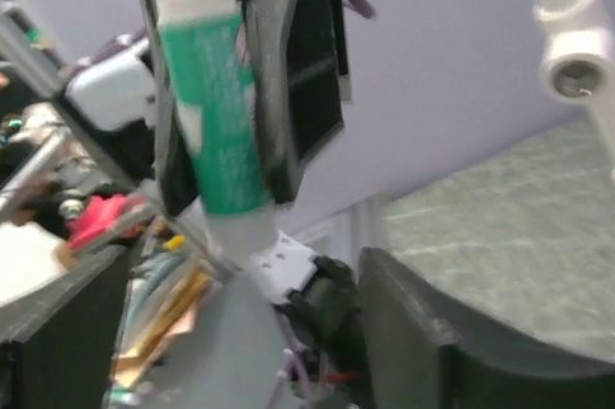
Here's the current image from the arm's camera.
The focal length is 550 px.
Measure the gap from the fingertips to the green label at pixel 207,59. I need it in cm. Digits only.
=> 5.6
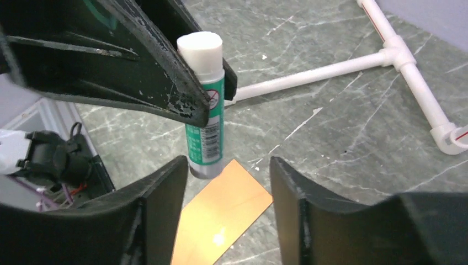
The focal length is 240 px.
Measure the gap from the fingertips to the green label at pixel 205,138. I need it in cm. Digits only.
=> 4.0
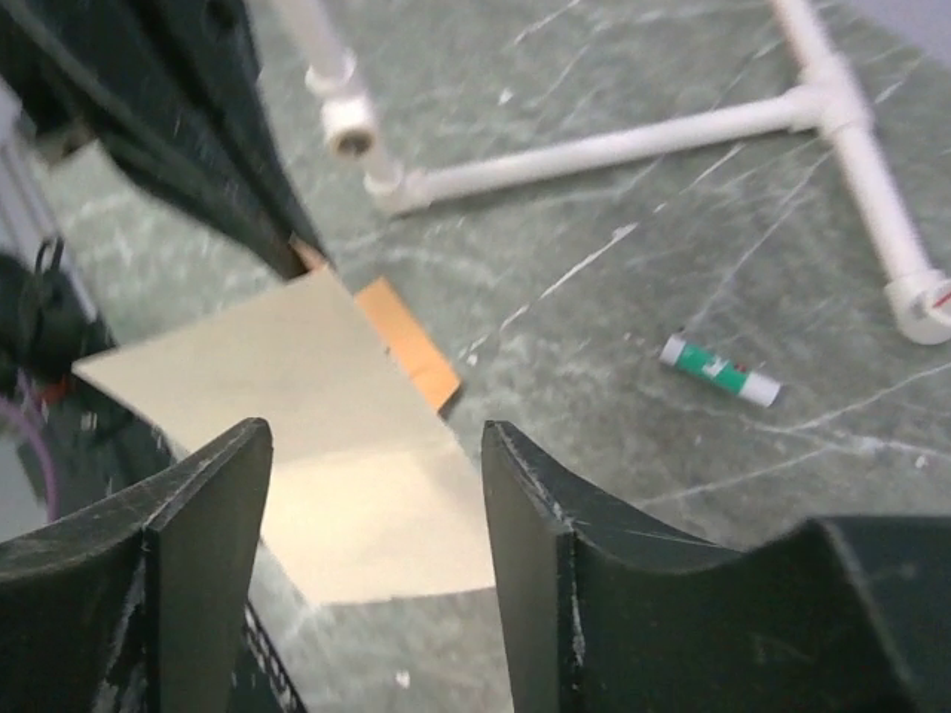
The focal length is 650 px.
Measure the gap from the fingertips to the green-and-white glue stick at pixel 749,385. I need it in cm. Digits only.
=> 39.8
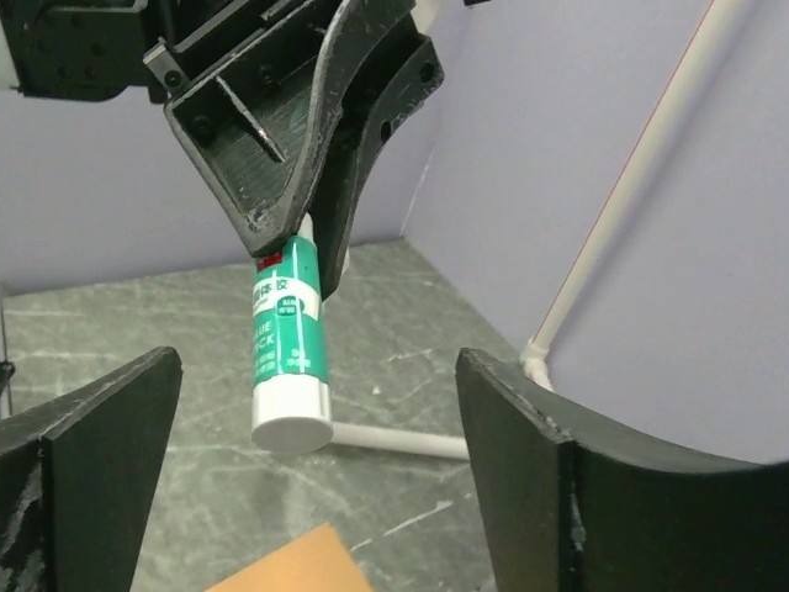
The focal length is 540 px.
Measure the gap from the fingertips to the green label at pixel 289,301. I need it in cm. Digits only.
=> 2.0
